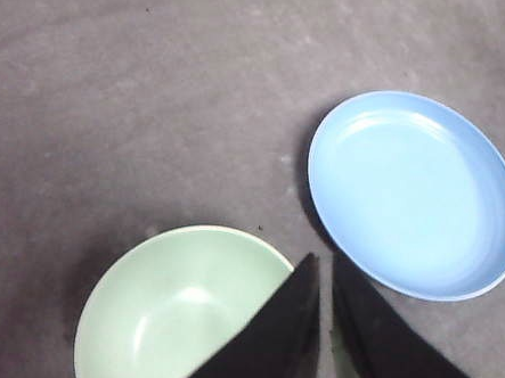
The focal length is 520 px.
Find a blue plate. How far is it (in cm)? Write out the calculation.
Position in the image: (415, 191)
Endpoints: (332, 111), (501, 280)
Size in pixels = sqrt((501 - 332)^2 + (280 - 111)^2) = 239 px
Physical size: about 19.9 cm
Depth = focal length * physical size / size in pixels = 520 * 19.9 / 239 = 43.3 cm
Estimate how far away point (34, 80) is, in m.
0.416
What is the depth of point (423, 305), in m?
0.413
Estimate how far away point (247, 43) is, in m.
0.506
